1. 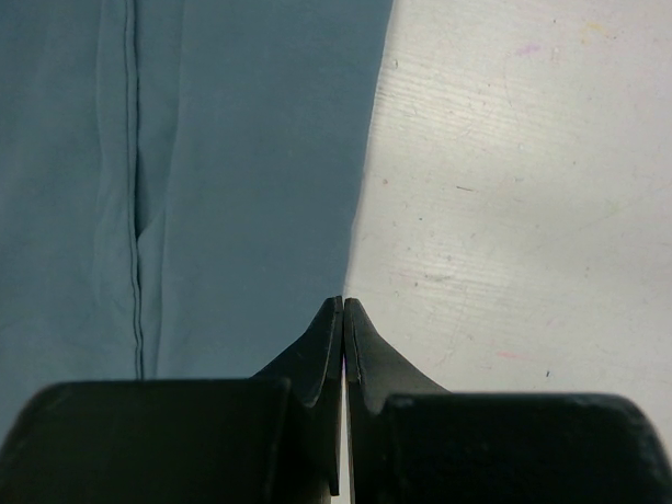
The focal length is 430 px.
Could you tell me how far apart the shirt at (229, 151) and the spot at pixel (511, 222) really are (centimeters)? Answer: My estimate is 17.6 cm.
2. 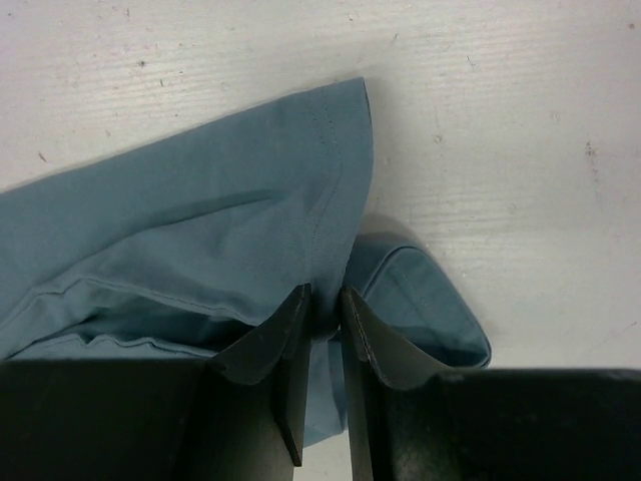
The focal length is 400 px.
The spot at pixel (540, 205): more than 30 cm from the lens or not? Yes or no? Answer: no
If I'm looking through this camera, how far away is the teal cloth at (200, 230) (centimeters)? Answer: That's 18.9 cm.
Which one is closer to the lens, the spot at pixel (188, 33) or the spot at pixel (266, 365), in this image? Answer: The spot at pixel (266, 365) sits closer.
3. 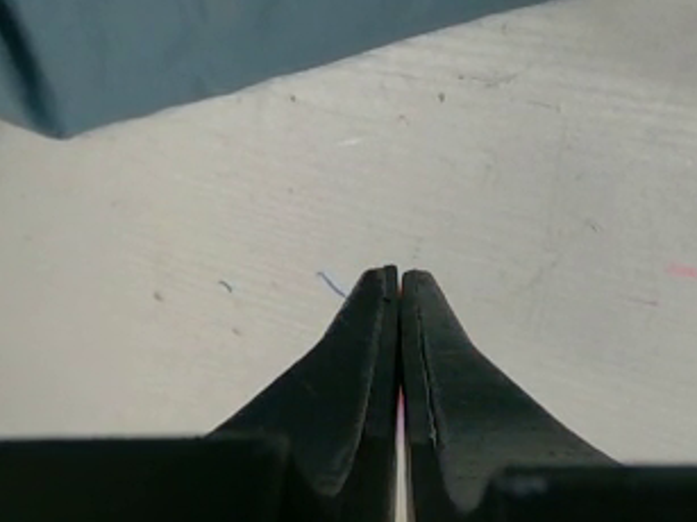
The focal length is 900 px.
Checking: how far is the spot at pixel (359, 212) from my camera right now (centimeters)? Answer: That's 26.6 cm.
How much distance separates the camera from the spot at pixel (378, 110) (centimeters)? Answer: Estimated at 24.7 cm.
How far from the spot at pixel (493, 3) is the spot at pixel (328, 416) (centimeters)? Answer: I'd say 15.3 cm.
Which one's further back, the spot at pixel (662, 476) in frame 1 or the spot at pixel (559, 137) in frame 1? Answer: the spot at pixel (559, 137) in frame 1
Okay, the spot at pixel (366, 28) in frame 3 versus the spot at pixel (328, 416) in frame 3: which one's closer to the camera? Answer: The spot at pixel (328, 416) in frame 3, it seems.
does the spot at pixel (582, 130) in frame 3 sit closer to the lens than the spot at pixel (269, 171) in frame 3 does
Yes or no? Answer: yes
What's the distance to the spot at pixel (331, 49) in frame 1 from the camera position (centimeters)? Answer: It's roughly 24.1 cm from the lens.
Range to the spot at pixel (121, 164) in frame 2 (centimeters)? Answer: I'd say 18.8 cm.
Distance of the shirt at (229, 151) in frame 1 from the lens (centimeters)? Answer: Roughly 25.7 cm from the viewpoint.
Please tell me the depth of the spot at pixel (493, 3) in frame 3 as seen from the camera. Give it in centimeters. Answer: Looks like 21.3 cm.
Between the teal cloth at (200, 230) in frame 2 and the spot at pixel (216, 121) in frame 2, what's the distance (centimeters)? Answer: Roughly 5.1 cm.
